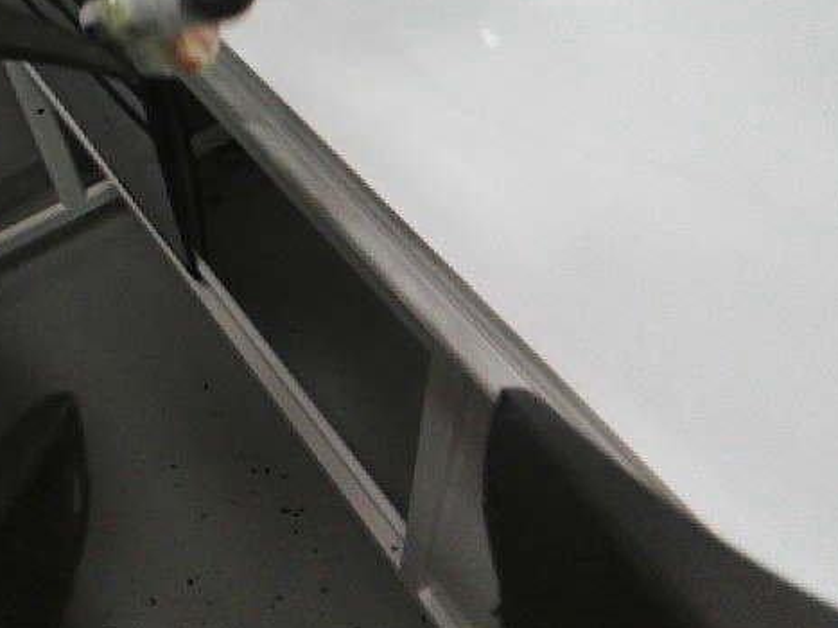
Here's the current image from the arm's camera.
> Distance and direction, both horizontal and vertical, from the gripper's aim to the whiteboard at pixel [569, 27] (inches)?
3.2 inches to the right, then 1.3 inches up
